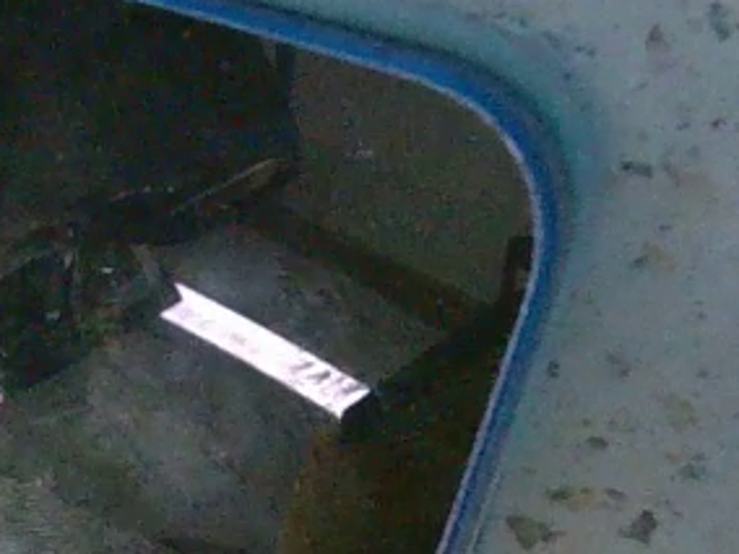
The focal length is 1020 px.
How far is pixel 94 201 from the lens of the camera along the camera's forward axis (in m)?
0.099

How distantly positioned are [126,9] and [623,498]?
0.206 ft

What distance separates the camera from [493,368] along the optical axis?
0.090 metres

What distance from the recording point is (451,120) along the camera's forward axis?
0.085 meters

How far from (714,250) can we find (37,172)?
6.3 cm

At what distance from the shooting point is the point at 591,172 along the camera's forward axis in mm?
87

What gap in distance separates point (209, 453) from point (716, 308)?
0.162ft

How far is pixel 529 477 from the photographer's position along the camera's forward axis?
9.4 cm

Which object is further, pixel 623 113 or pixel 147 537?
pixel 147 537

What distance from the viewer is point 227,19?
90 mm

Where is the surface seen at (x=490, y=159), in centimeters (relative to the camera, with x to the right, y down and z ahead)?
(0.9, -0.9, 8.5)

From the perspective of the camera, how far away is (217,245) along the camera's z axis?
9.6cm

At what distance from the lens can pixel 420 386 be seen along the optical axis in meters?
0.093

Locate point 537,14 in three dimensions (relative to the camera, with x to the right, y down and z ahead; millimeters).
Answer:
(13, -21, 85)

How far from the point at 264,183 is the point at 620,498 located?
42 millimetres

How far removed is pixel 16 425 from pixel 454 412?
50 millimetres

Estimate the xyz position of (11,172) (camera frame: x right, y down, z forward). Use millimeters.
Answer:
(-37, -11, 102)

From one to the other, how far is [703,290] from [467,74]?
2.6 centimetres

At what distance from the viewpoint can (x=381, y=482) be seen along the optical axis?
0.096 m
